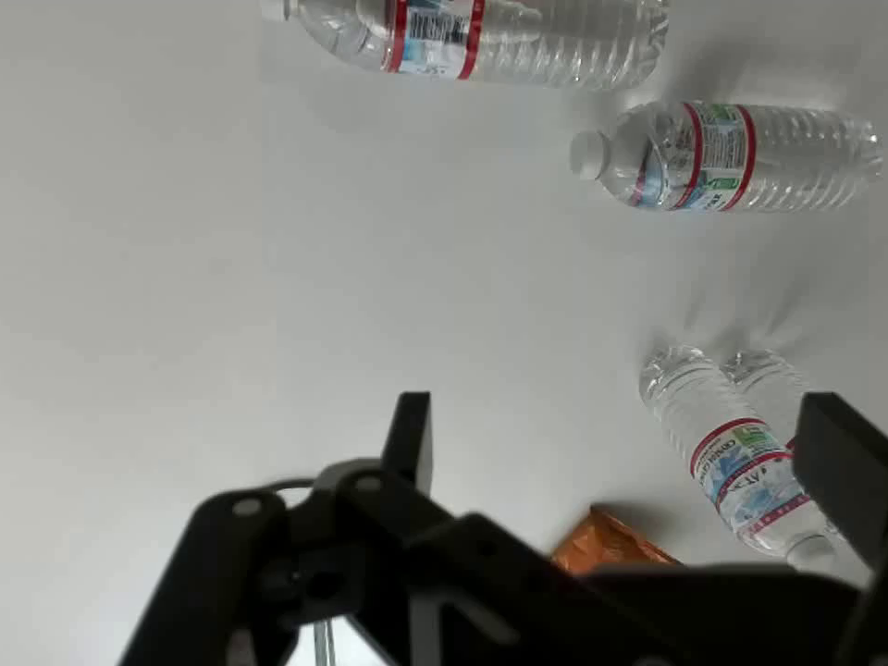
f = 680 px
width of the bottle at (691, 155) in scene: 6.2 cm
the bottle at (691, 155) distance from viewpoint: 38.8 cm
